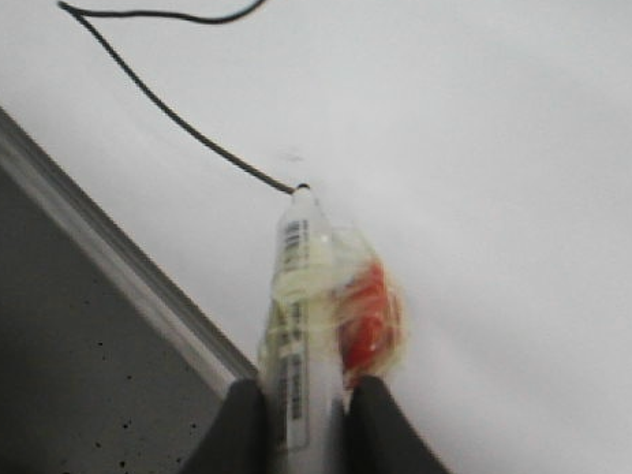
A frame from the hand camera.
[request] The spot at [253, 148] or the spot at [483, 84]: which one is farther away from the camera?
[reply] spot at [253, 148]
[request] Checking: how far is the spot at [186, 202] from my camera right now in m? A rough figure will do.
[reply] 0.23
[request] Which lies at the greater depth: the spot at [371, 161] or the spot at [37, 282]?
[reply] spot at [37, 282]
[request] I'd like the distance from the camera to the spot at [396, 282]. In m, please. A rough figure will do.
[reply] 0.19
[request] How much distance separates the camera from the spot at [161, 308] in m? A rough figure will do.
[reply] 0.24
